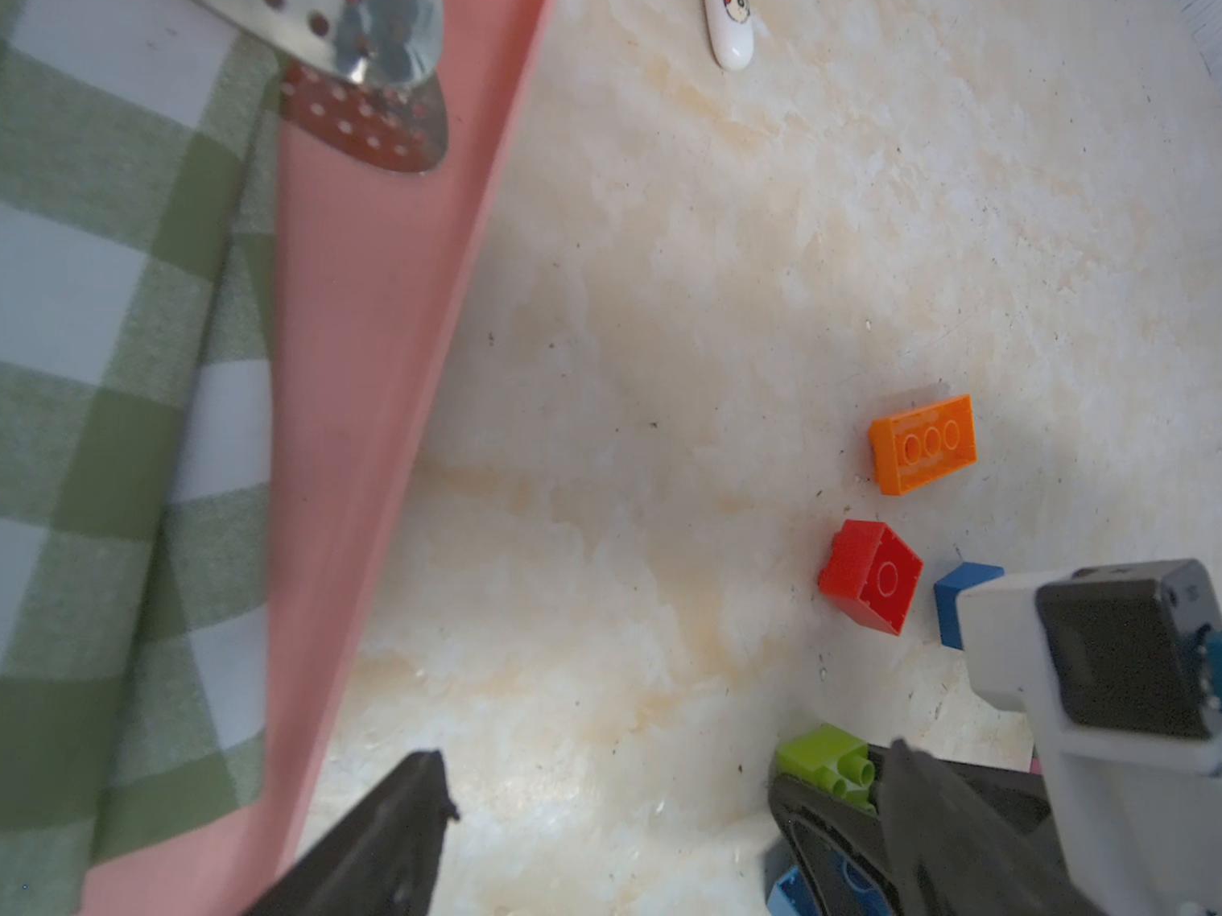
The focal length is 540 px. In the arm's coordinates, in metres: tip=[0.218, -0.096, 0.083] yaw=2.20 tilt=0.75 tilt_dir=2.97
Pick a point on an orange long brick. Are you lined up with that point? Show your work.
Orange long brick: pixel (921, 441)
Going straight down, the gripper lands at: (513, 655)
Error right in the picture ≈ 0.179 m
Error up in the picture ≈ 0.062 m
Picture right, in the arm's axes = (cos(yaw), sin(yaw)) = (cos(2.20), sin(2.20)) = (-0.589, 0.808)
Picture up, in the arm's axes = (-sin(yaw), cos(yaw)) = (-0.808, -0.589)
Move = error right × picture right + error up × picture up = 0.179 × (-0.589, 0.808) + 0.062 × (-0.808, -0.589) = (-0.156, 0.108) m
Goal = tip + move = (0.218, -0.096) + (-0.156, 0.108) = (0.062, 0.012) m
Length of the move = √((-0.156)² + 0.108²) = 0.190 m
Lined up (within 0.02 m)? 0.190 ≥ 0.02, so no
